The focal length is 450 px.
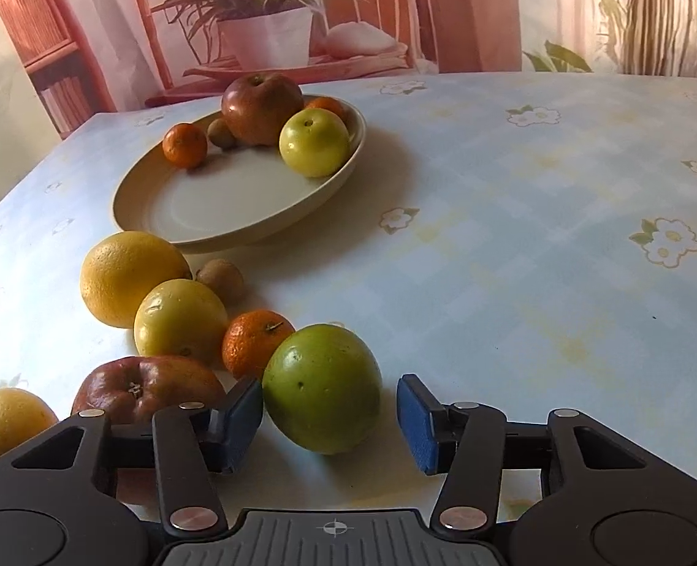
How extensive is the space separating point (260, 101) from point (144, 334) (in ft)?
0.68

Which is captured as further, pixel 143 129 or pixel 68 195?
pixel 143 129

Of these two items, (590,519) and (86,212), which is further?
(86,212)

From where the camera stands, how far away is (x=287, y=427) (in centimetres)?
13.5

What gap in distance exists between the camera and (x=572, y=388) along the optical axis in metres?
0.17

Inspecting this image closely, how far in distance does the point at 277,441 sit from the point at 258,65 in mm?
554

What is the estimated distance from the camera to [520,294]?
21.1cm

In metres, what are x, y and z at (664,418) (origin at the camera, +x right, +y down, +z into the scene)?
(0.129, 0.055, 0.148)

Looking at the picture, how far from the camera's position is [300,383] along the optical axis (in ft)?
0.43

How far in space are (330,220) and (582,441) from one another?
8.80 inches

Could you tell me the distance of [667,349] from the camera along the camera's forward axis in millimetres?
168

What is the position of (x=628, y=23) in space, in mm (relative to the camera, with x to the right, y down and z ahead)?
(349, -315, 416)

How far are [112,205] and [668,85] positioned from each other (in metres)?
0.52

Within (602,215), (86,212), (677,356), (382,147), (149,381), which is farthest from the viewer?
(86,212)

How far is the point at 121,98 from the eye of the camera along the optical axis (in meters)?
0.66

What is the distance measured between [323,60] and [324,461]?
1.728 feet

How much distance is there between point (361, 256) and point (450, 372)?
0.09 m

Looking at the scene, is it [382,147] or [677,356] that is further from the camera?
[382,147]

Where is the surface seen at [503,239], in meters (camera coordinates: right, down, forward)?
(0.085, -0.023, 0.240)

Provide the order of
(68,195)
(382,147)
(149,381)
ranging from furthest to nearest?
(68,195) → (382,147) → (149,381)

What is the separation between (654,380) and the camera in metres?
0.16

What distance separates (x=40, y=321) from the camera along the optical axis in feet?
0.90

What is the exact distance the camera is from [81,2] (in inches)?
20.79
